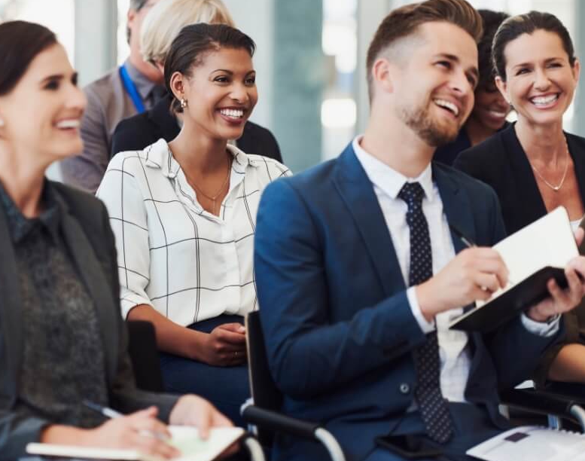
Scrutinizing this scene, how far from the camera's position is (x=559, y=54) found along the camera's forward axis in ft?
18.7

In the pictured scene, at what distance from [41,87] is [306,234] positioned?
0.70m

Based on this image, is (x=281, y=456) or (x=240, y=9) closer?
(x=281, y=456)

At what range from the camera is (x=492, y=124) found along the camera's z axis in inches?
260

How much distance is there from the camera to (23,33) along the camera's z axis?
11.6 feet

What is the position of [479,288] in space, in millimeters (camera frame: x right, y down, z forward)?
(365, 114, 3544)

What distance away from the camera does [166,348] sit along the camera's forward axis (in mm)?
4912

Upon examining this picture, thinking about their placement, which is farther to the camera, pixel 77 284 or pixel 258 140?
pixel 258 140

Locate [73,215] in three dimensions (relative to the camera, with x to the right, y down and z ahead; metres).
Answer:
(-0.46, -0.03, 3.76)

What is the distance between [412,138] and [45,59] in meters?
0.95

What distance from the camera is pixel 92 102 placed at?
7503 millimetres

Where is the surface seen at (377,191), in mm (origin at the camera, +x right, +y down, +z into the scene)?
(193, -88, 4118)

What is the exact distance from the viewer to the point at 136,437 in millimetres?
3157

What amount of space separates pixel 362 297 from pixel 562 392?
74cm

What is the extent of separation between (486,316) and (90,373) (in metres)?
0.82

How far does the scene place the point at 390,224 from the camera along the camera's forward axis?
13.4ft

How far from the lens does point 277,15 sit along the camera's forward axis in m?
9.92

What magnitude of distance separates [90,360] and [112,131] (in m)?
3.76

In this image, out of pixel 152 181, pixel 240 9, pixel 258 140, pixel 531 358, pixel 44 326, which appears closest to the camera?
pixel 44 326

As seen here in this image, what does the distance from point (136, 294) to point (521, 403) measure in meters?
1.19

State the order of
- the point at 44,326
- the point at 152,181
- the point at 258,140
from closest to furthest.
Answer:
the point at 44,326 → the point at 152,181 → the point at 258,140

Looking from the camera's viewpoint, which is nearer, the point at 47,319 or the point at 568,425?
the point at 47,319

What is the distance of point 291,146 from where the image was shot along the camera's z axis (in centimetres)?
993
